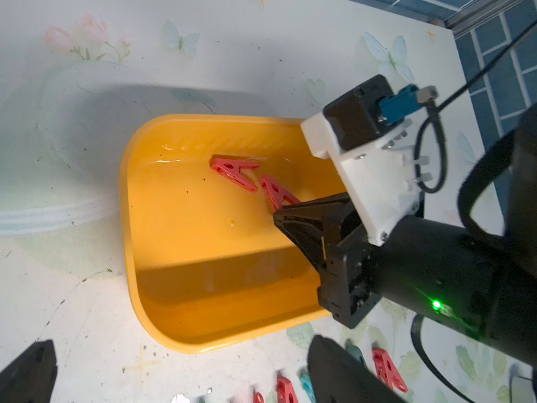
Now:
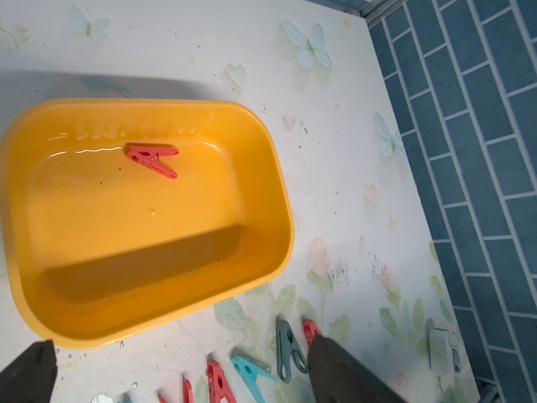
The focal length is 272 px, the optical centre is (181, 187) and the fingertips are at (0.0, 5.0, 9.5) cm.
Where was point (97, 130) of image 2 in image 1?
[188, 142]
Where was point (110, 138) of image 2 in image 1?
[198, 149]
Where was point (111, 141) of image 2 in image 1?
[199, 153]
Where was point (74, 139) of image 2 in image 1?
[169, 149]
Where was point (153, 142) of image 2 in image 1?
[235, 154]
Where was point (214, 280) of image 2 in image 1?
[291, 300]
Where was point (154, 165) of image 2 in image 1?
[236, 177]
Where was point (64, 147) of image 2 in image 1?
[159, 156]
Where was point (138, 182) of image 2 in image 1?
[220, 193]
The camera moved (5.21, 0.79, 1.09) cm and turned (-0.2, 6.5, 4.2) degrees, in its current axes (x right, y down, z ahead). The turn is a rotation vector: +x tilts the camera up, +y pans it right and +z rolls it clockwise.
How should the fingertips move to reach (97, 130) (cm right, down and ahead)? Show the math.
Match in image 1: (188, 142)
Lens distortion: small
With the camera's turn undone = (188, 142) rotated by (0.2, -6.5, -4.2) degrees = (154, 142)
Disparity in x = 154 - 97 = 57 px
Pixels from centre = 154 - 181 = -27 px
Depth = (focal length * move right - pixels from centre * move ahead) / disparity = (272 * 5.21 - (-27) * 1.09) / 57 = (1417.12 - (-29.43)) / 57 = 1446.55 / 57 = 25.4 cm
Right of the camera ~ -7.9 cm
Down from the camera ~ -5.0 cm
From the fingertips = (right, down, depth) - fingertips = (-7.9, -5.0, 25.4) - (0.0, 5.0, 9.5) = (-7.9, -10.0, 15.9) cm
Would closing now pinch that exact spot? no
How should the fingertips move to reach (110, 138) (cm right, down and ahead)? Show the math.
Match in image 1: (198, 149)
Lens distortion: small
With the camera's turn undone = (198, 149) rotated by (0.2, -6.5, -4.2) degrees = (164, 148)
Disparity in x = 164 - 110 = 54 px
Pixels from centre = 164 - 181 = -17 px
Depth = (focal length * move right - pixels from centre * move ahead) / disparity = (272 * 5.21 - (-17) * 1.09) / 54 = (1417.12 - (-18.53)) / 54 = 1435.65 / 54 = 26.6 cm
Right of the camera ~ -7.0 cm
Down from the camera ~ -4.6 cm
From the fingertips = (right, down, depth) - fingertips = (-7.0, -4.6, 26.6) - (0.0, 5.0, 9.5) = (-7.0, -9.6, 17.1) cm
Would closing now pinch that exact spot? no
